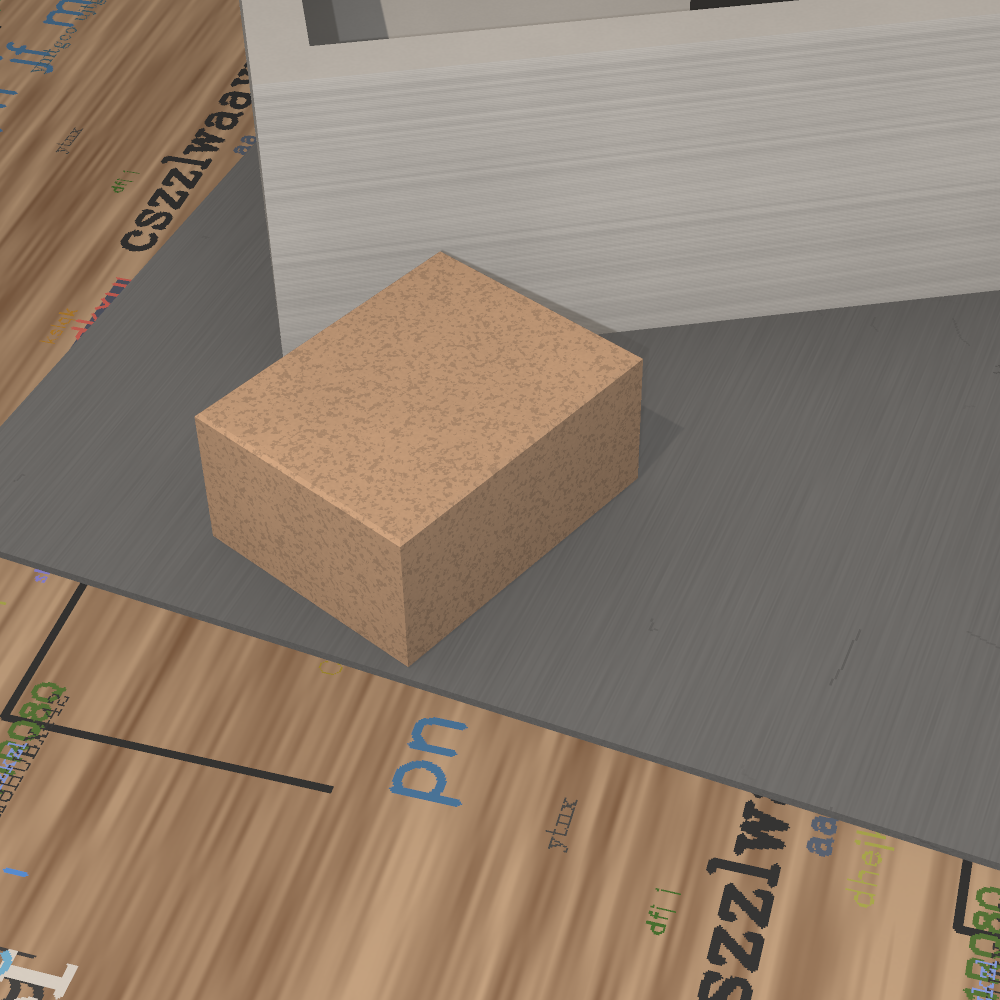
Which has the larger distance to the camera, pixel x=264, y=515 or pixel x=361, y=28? pixel x=361, y=28
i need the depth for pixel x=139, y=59 567 mm
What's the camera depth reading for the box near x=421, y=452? 392 mm
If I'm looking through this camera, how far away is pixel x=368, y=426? 398 mm
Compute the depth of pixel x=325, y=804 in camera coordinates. 377 mm
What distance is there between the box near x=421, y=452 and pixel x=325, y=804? 69 mm
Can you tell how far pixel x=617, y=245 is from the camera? 456 mm
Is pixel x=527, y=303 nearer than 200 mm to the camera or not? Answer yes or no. no
